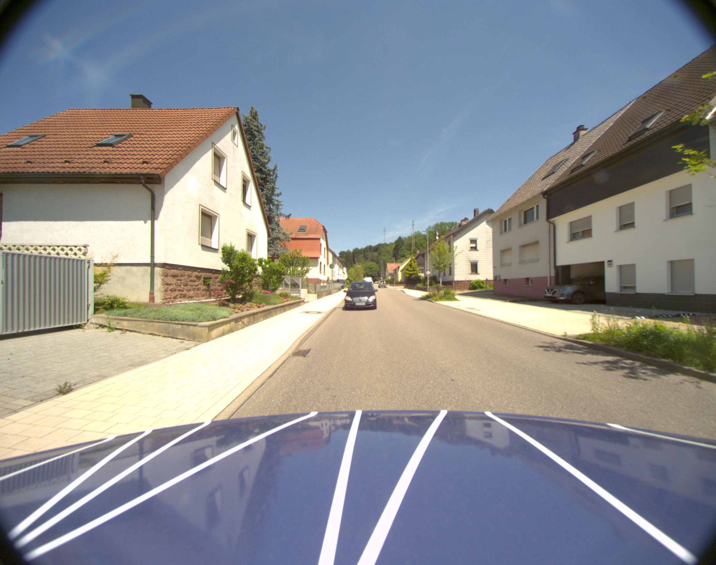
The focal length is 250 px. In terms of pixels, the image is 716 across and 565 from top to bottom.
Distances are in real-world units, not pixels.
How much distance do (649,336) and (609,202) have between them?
10.2m

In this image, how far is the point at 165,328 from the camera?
18.5 feet

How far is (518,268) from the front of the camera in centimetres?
1937

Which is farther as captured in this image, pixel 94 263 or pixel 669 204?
pixel 669 204

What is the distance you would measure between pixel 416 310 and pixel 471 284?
1883cm

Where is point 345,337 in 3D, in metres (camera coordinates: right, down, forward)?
(-0.41, 1.58, 7.59)

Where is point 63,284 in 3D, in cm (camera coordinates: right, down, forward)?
(-599, -1, 510)

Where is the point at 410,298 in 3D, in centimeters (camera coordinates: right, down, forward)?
(462, 122, 2255)

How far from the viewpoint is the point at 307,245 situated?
35.3 meters

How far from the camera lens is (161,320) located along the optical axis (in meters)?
5.79

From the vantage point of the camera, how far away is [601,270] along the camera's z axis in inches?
595

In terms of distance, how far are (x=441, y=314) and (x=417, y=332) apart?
4.38 m

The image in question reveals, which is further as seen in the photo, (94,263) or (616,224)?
(616,224)

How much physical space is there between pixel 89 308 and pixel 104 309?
0.94 meters

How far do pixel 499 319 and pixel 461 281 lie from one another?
24220mm

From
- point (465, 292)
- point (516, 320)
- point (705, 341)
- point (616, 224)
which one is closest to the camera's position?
point (705, 341)

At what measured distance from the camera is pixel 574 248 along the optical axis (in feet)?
46.5

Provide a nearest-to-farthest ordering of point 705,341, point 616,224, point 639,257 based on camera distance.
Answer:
1. point 705,341
2. point 639,257
3. point 616,224

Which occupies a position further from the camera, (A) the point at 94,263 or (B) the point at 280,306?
(B) the point at 280,306

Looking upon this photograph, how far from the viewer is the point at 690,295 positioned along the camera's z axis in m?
9.21

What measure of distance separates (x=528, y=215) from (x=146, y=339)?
75.4 ft

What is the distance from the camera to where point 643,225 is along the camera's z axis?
35.0 ft

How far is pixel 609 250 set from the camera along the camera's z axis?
1211cm
